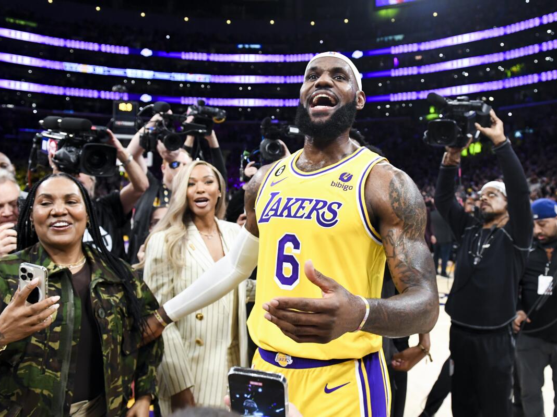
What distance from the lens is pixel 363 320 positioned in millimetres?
1372

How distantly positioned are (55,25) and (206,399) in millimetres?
28881

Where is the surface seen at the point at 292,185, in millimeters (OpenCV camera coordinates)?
(53, -89, 1935)

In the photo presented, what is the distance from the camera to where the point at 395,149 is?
2997 centimetres

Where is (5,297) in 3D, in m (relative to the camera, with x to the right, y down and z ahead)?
(-1.05, 0.34, 1.87)

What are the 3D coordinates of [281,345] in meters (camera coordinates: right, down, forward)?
(0.01, 0.51, 1.82)

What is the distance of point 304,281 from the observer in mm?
1808

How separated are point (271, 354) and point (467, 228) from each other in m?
2.47

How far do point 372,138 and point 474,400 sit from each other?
2871 centimetres

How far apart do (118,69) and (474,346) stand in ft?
93.7

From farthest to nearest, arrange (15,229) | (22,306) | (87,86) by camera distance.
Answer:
1. (87,86)
2. (15,229)
3. (22,306)

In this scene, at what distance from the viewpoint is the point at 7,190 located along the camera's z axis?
2.77m

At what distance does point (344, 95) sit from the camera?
2041mm

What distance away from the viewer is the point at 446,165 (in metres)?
3.66

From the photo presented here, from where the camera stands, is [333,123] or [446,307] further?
[446,307]

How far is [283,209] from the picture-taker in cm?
188

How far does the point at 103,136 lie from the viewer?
323 centimetres

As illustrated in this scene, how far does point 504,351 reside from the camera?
329 centimetres

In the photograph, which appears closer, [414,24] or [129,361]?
[129,361]

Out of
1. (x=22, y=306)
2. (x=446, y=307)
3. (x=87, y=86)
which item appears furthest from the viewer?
(x=87, y=86)

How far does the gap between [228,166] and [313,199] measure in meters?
28.0

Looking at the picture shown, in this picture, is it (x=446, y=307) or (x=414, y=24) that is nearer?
(x=446, y=307)

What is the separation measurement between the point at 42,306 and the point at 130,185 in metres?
1.77
